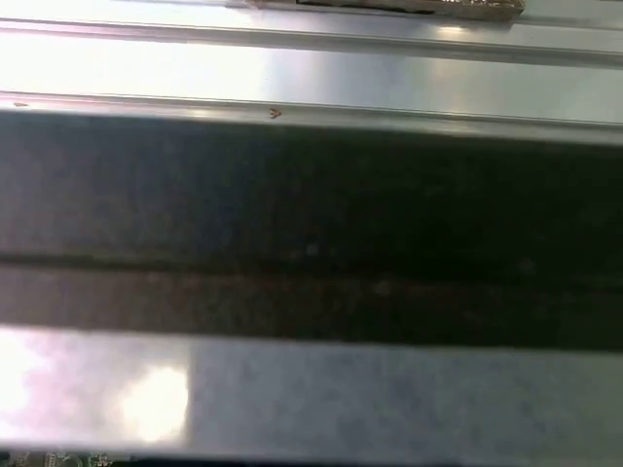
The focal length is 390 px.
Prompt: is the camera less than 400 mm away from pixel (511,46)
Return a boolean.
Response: true

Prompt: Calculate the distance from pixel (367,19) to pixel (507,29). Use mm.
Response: about 76 mm

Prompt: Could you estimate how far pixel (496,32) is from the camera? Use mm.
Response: about 206 mm

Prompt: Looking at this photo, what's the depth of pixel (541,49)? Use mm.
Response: about 206 mm

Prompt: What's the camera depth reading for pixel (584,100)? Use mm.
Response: about 206 mm

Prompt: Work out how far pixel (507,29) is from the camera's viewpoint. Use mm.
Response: about 206 mm

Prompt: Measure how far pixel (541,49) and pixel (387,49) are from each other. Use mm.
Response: about 83 mm

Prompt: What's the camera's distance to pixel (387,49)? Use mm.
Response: about 207 mm

